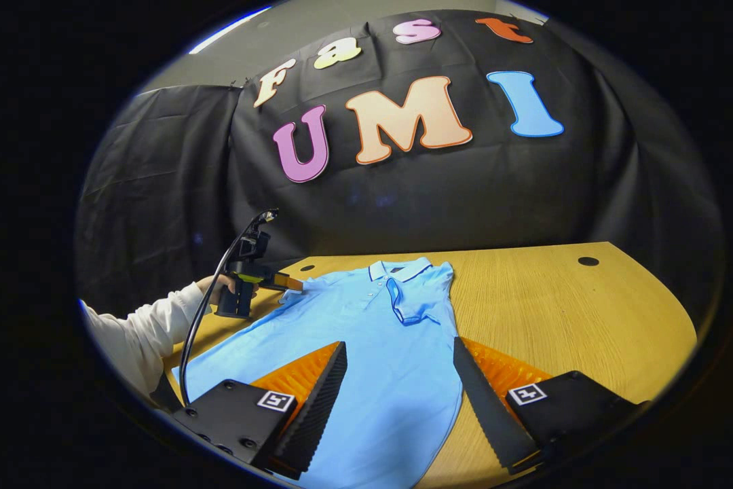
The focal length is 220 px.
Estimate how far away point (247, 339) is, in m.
0.30
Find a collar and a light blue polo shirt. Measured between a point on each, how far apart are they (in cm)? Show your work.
Collar: pixel (379, 270), depth ≈ 56.6 cm
Light blue polo shirt: pixel (379, 308), depth ≈ 38.2 cm
Offset across the image ≈ 6.1 cm
Depth offset = 56.6 − 38.2 = 18.4 cm
Total distance = √(offset across the image² + depth offset²) = √(6.1² + 18.4²) = 19.4 cm
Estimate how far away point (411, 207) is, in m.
0.66
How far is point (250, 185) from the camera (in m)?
0.82
